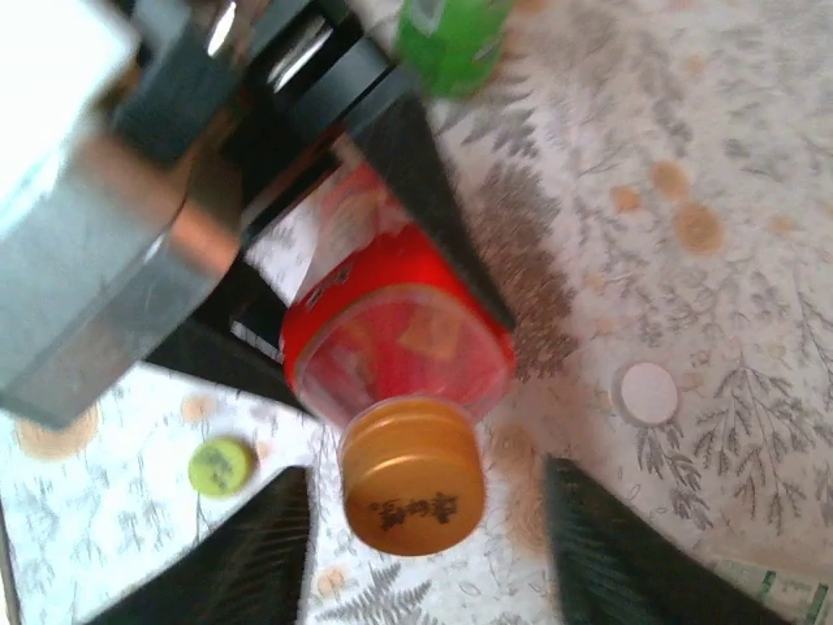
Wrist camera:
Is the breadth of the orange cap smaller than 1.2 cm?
No
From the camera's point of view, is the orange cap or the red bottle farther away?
The red bottle
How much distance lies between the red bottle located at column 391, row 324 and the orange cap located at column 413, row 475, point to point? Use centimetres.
About 4.1 cm
